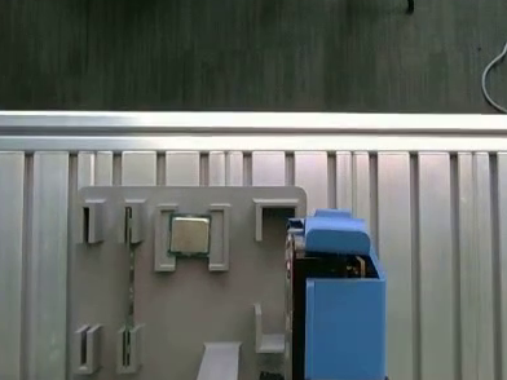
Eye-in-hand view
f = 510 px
Wider than 0.81 inches? I mean the square silver processor chip. Write 1 for yes and 0 for no. -> 1
Estimate depth: the square silver processor chip. -> It's 18 inches away.
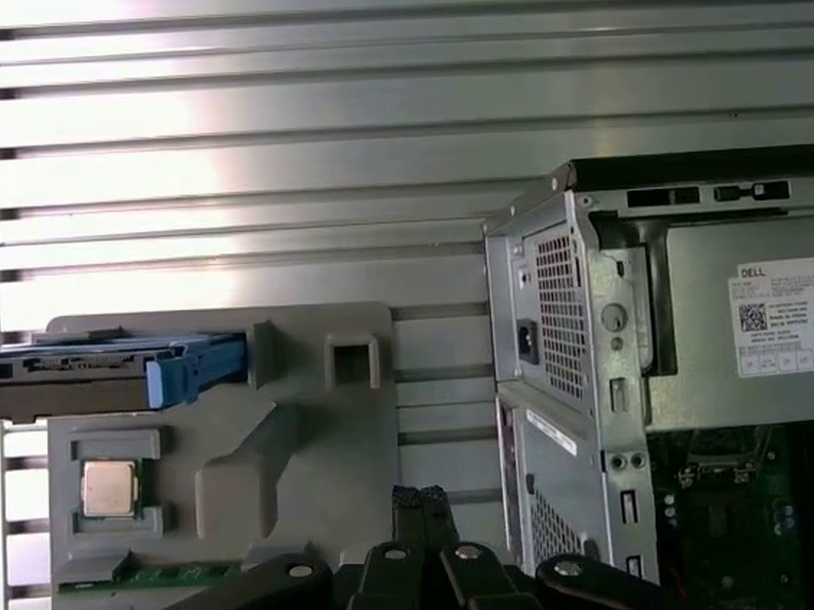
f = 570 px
Estimate depth: the square silver processor chip. -> It's 13 inches away.
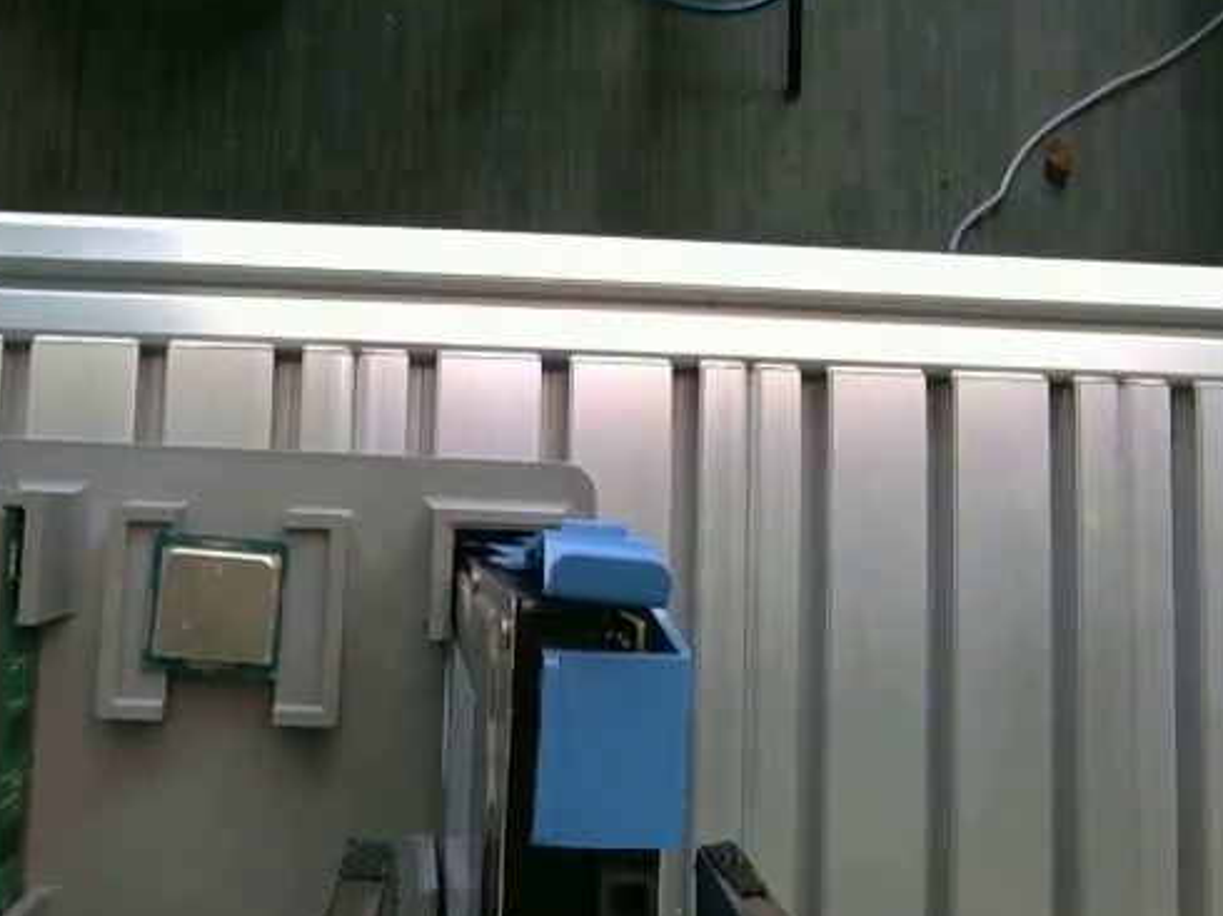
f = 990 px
Estimate depth: the square silver processor chip. -> It's 10 inches away.
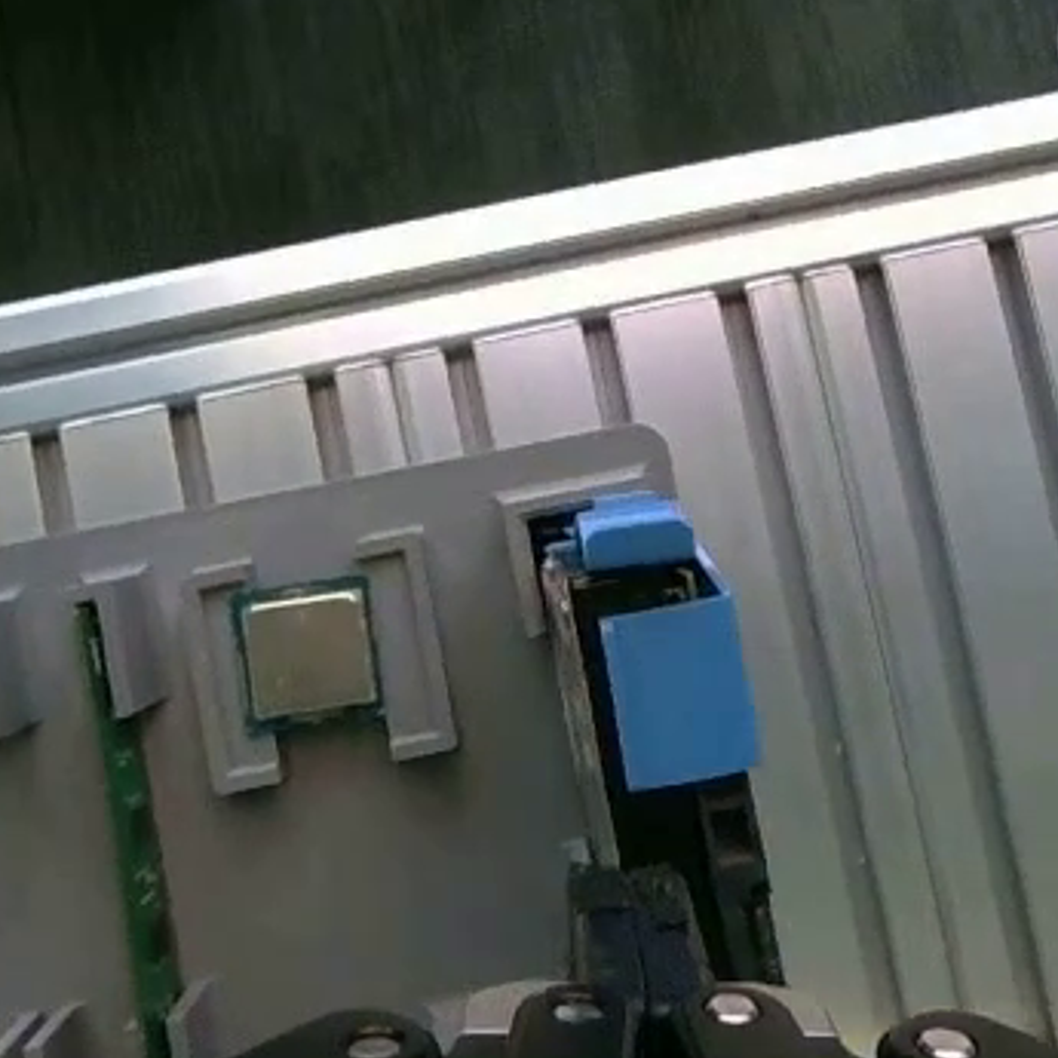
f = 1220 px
Estimate depth: the square silver processor chip. -> It's 12 inches away.
